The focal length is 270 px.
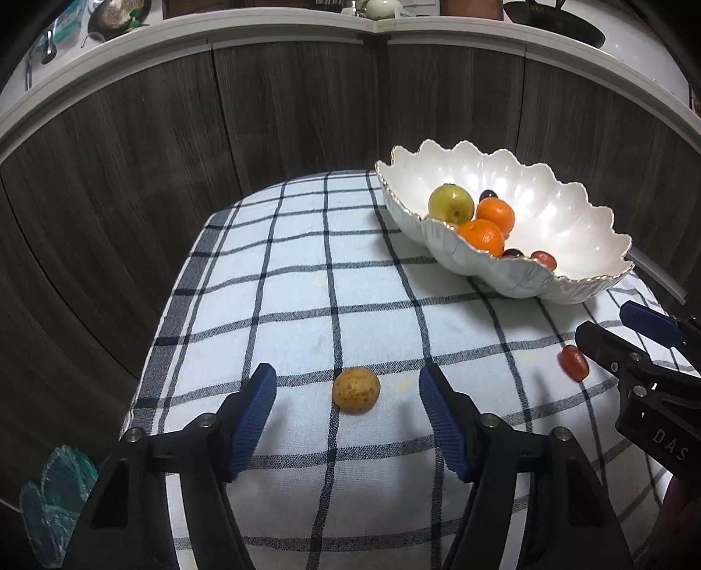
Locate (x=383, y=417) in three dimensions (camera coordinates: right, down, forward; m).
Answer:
(0.021, 0.069, 0.145)

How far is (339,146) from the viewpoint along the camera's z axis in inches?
23.39

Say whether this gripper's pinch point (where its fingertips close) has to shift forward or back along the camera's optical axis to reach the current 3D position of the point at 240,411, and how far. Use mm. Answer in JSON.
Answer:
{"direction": "back", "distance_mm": 48}

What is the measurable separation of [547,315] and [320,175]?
37.1 centimetres

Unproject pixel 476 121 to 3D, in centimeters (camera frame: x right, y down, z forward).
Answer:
(29.9, -40.6, 46.8)

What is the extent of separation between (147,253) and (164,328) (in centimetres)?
28.2

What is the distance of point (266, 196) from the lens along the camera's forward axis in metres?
0.35

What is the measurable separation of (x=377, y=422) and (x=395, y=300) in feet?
0.32

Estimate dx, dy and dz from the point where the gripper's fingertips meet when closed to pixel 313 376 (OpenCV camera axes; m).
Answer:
(-0.021, 0.015, 0.035)

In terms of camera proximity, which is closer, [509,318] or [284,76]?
[509,318]

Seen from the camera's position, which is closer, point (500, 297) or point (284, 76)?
point (500, 297)

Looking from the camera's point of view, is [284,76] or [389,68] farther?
[389,68]

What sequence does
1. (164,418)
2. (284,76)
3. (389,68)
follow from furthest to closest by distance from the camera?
(389,68)
(284,76)
(164,418)

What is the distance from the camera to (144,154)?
0.937 ft

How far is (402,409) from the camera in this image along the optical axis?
0.15 meters

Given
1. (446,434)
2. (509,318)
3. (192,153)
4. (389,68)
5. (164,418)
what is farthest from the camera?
(389,68)

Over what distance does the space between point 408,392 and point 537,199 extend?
0.32 meters

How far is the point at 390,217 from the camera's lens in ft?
0.98

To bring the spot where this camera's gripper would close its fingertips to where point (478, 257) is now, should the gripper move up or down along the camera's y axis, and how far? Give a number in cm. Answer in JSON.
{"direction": "up", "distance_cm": 6.2}

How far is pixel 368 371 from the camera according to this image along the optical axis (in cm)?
14.9

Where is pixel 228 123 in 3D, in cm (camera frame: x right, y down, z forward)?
(-21.0, -30.8, 36.8)

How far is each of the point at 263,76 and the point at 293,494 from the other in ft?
1.92

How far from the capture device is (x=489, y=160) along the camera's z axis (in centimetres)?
30.8

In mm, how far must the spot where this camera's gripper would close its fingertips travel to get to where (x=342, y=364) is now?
42

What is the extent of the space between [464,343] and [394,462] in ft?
0.32

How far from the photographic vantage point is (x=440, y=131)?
0.55 metres

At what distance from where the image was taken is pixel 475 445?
0.07m
